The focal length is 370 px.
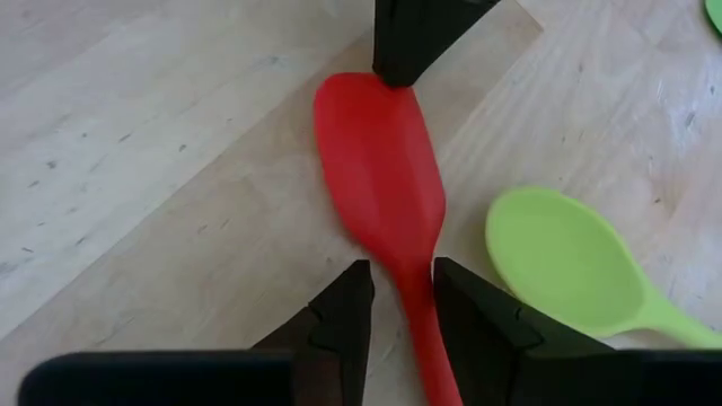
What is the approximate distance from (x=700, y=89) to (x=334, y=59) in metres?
0.14

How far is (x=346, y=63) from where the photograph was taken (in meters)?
0.10

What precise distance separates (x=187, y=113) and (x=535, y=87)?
4.15 inches

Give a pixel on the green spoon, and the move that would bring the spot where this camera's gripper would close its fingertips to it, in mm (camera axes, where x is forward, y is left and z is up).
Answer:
(570,265), offset (-9, -47, 3)

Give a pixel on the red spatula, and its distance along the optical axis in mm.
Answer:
(384,169), 94 mm

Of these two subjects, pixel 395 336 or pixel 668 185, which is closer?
pixel 395 336

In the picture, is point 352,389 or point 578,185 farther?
point 578,185

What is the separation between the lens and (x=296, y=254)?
0.294ft

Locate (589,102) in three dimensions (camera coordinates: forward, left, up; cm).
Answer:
(12.6, -7.8, 3.6)

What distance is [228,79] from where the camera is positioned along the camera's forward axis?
0.311 feet

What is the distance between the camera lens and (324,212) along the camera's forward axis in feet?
0.31

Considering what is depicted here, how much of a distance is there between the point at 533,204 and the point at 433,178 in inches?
1.20

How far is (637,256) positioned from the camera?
114 millimetres

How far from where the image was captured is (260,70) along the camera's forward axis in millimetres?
97

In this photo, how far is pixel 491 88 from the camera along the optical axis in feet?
0.37

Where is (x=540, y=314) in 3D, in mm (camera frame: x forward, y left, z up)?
(70, -34, -21)

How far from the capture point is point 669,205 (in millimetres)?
124

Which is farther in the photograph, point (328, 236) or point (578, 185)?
point (578, 185)
